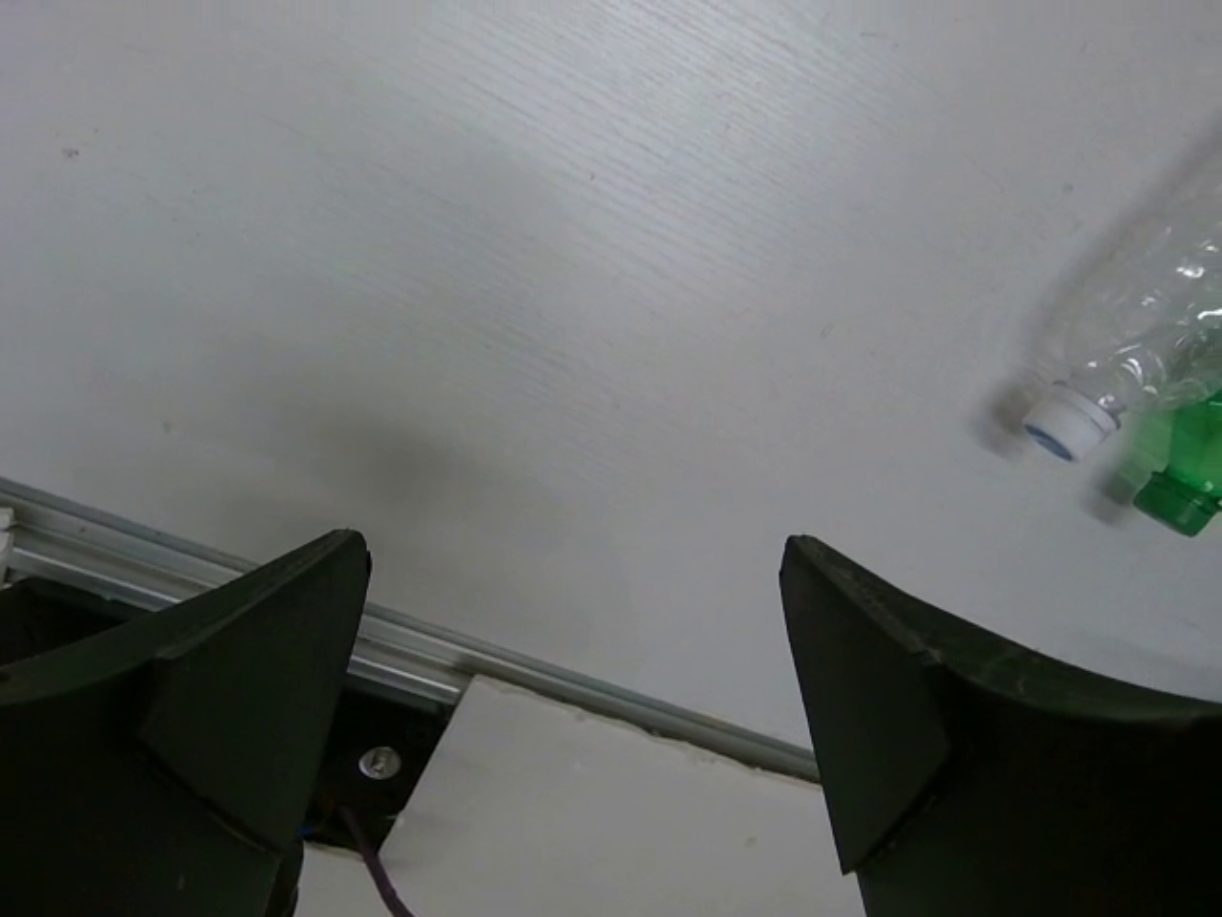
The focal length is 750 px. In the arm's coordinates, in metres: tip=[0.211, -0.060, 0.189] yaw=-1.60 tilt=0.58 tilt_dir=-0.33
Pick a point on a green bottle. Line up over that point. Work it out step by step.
Green bottle: at (1180, 495)
Going straight down, the gripper lands at: (506, 368)
Gap right in the picture ≈ 0.309 m
Gap up in the picture ≈ -0.063 m
Picture right, in the arm's axes = (cos(yaw), sin(yaw)) = (cos(-1.60), sin(-1.60)) = (-0.029, -1.000)
Picture up, in the arm's axes = (-sin(yaw), cos(yaw)) = (1.000, -0.029)
Move = gap right × picture right + gap up × picture up = 0.309 × (-0.029, -1.000) + (-0.063) × (1.000, -0.029) = (-0.072, -0.307) m
Target = tip + move = (0.211, -0.060) + (-0.072, -0.307) = (0.139, -0.367) m
Distance to move = √((-0.072)² + (-0.307)²) = 0.315 m
Lined up to begin with (within 0.02 m)? 0.315 ≥ 0.02, so no
